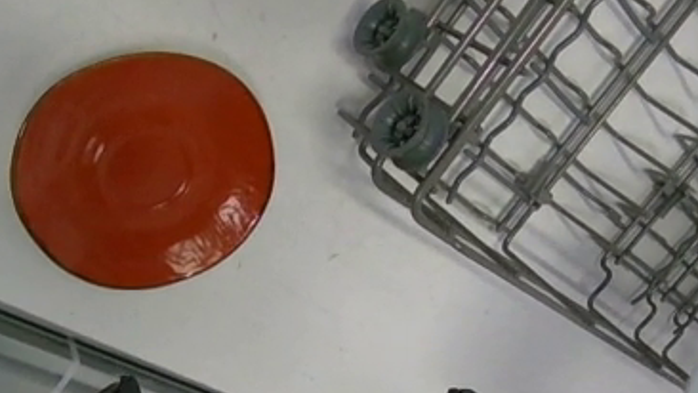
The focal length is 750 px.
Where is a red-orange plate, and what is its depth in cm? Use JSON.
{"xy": [143, 153], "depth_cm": 34.4}
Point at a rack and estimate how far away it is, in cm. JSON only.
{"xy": [601, 56], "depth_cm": 43.9}
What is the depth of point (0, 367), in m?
0.383
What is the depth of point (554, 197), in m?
0.492
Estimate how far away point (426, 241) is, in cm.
46.6
